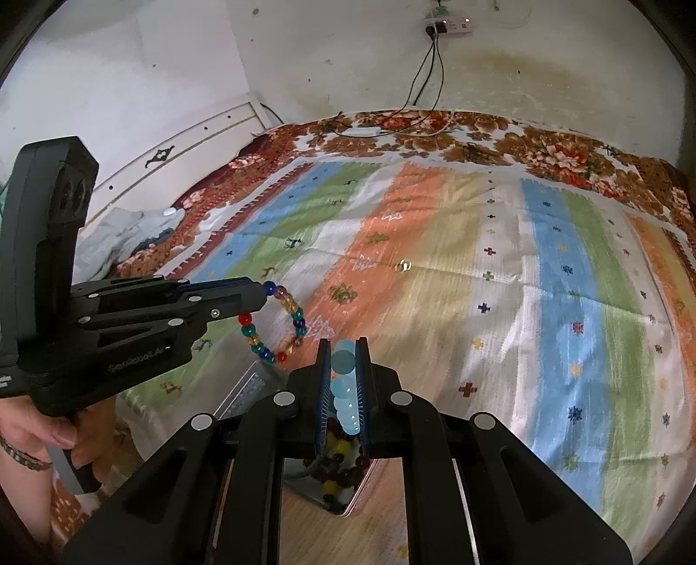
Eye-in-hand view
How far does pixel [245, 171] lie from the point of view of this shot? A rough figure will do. About 84 cm from the camera.
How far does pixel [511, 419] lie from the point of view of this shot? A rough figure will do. Somewhere near 20 cm.
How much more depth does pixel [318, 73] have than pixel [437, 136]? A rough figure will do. Around 13 cm deeper.
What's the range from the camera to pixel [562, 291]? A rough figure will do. Pixel [562, 291] sits about 29 cm away.
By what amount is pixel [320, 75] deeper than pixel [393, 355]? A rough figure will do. It's 60 cm deeper.
